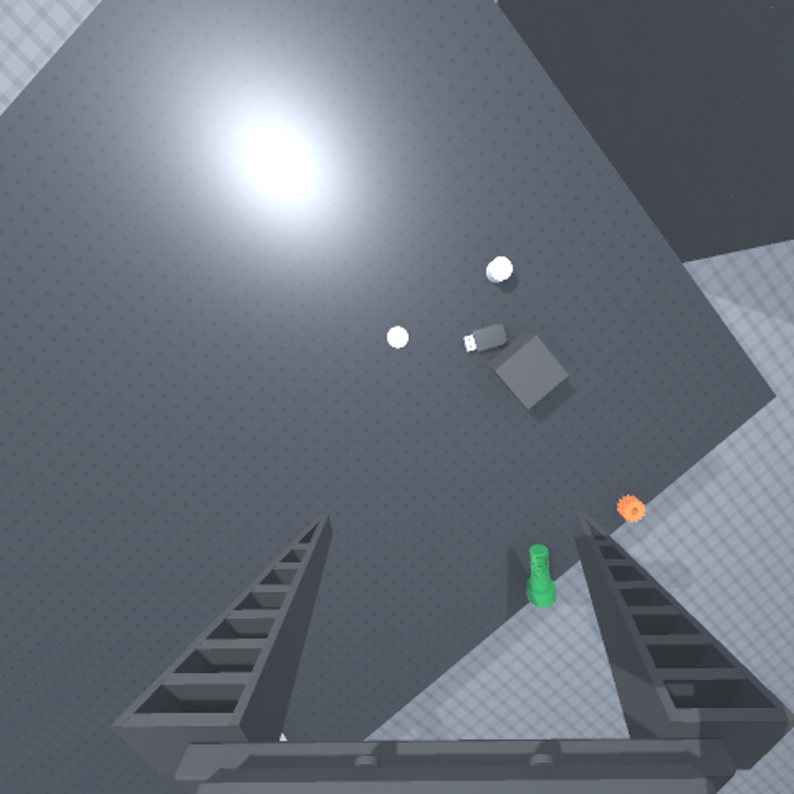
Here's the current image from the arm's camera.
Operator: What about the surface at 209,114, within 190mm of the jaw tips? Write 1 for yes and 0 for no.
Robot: 0
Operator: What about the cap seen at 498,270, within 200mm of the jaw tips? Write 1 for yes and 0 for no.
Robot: 0
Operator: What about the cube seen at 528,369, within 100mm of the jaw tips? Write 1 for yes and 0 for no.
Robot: 0
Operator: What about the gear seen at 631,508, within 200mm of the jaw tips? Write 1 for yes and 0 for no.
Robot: 0
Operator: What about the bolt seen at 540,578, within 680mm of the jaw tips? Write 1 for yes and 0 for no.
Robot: 1
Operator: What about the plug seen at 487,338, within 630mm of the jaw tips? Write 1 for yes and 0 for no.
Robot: 1
